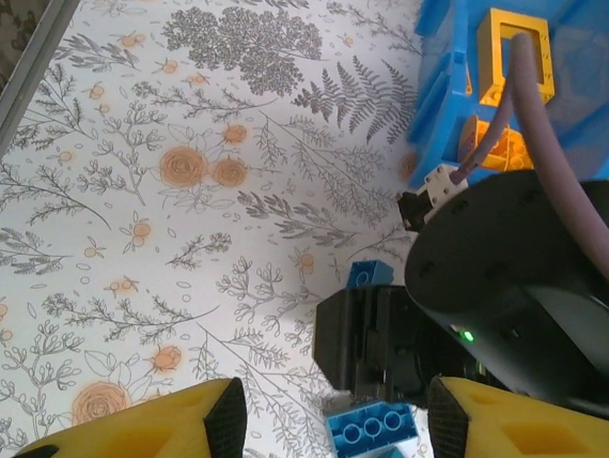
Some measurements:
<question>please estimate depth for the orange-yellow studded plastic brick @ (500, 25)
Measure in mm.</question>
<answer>430</answer>
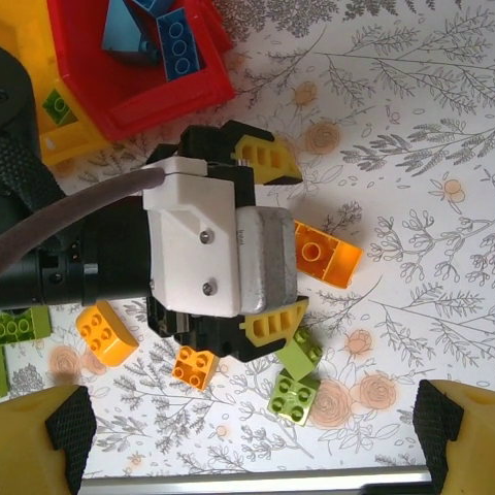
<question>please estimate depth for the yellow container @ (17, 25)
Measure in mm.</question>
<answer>418</answer>
